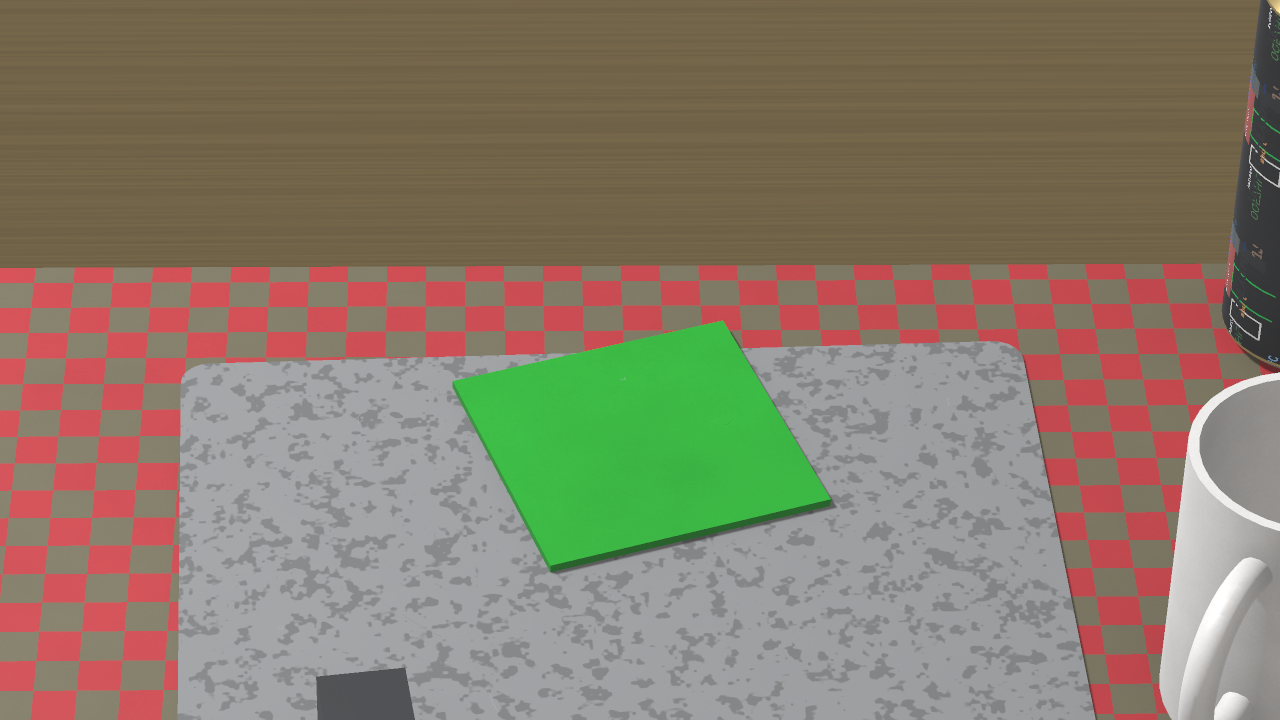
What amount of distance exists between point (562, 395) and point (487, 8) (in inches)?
18.01

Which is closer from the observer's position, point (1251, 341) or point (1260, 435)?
point (1260, 435)

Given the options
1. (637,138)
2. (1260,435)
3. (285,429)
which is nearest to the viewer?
(1260,435)

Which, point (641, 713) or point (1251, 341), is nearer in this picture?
point (641, 713)

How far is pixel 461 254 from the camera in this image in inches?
77.64

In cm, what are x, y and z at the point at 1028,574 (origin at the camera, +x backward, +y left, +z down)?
(-140.8, -11.4, 6.3)

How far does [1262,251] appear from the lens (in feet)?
4.78

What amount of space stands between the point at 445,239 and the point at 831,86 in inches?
6.84

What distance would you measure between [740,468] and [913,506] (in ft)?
0.17

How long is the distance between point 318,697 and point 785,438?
191 millimetres

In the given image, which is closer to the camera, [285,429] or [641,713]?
[641,713]

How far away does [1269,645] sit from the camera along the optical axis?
1.32 m

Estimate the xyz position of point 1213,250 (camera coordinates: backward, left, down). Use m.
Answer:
(-1.982, -0.237, -0.045)

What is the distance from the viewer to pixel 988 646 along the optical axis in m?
1.38

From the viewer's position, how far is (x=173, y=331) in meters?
1.49

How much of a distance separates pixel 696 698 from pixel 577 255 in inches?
24.66

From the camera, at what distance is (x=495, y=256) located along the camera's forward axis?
1.97m

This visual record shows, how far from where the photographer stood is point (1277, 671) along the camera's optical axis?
1322 mm

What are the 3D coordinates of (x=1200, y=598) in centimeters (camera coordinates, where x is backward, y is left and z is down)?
(-132.6, -15.5, 6.6)

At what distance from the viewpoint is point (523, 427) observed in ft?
4.76

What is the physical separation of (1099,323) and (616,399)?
158 mm

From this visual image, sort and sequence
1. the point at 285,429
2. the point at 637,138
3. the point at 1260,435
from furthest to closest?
the point at 637,138 > the point at 285,429 > the point at 1260,435

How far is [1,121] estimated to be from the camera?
192.1 cm
